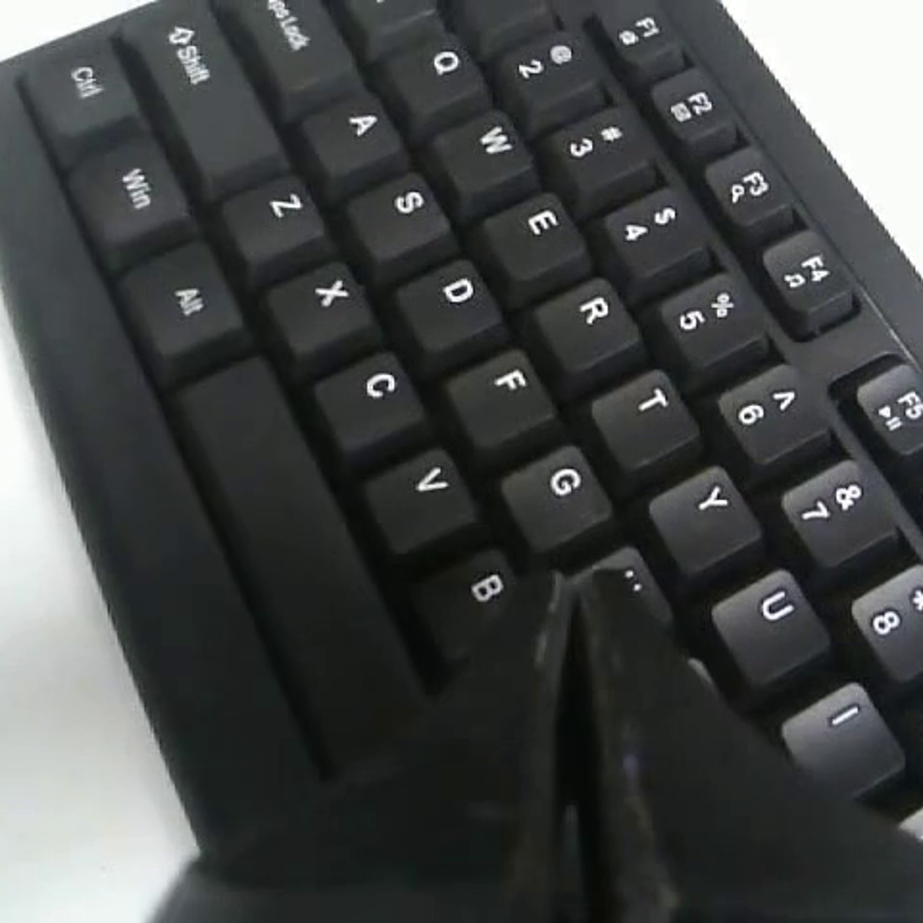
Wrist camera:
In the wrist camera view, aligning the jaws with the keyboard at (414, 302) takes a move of 3 centimetres to the left and 4 centimetres up.
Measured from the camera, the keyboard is 16 centimetres away.
